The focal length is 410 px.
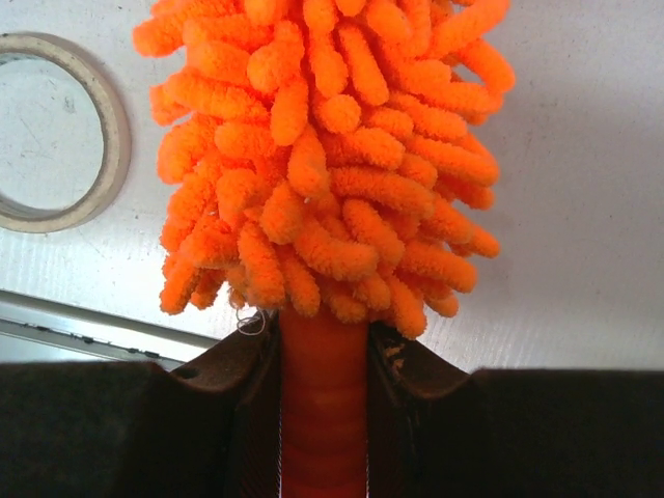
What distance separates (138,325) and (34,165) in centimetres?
9.6

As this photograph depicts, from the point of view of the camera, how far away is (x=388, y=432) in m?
0.07

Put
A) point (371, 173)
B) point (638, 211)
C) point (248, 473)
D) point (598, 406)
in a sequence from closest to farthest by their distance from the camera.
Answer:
point (598, 406)
point (248, 473)
point (371, 173)
point (638, 211)

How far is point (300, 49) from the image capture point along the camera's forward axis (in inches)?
3.46

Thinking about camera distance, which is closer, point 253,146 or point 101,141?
point 253,146

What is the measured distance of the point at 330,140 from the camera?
3.67 inches

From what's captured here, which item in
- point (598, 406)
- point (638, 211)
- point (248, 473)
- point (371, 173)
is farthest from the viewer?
point (638, 211)

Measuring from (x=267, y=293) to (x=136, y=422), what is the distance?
0.05 meters

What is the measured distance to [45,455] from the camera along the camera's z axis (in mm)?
31

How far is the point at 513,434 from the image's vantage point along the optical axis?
32 mm

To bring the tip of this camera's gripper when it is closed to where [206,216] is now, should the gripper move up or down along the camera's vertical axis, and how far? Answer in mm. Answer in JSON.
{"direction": "up", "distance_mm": 26}

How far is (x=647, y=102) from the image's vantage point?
0.19 metres

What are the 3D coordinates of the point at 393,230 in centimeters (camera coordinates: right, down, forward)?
(1.5, -0.5, 9.8)

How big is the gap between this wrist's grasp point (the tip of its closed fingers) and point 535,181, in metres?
0.12

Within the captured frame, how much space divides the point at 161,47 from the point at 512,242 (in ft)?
0.57

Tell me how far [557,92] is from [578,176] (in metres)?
0.04

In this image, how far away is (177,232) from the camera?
97 millimetres

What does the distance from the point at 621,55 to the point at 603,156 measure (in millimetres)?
45

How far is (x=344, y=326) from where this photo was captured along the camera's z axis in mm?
105

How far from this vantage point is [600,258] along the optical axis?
20.1cm

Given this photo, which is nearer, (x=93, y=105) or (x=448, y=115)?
(x=448, y=115)

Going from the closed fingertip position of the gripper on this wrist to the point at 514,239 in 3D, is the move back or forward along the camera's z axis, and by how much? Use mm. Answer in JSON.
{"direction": "forward", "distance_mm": 52}

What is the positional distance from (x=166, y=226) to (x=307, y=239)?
0.04 meters

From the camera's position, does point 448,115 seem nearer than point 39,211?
Yes

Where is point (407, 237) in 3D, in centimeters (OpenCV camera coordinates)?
(1.9, -0.4, 10.1)

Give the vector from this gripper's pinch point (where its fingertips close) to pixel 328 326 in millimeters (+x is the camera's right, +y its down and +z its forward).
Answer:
(1, 1, -45)

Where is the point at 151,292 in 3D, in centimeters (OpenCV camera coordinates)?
(-9.4, 2.0, 21.5)
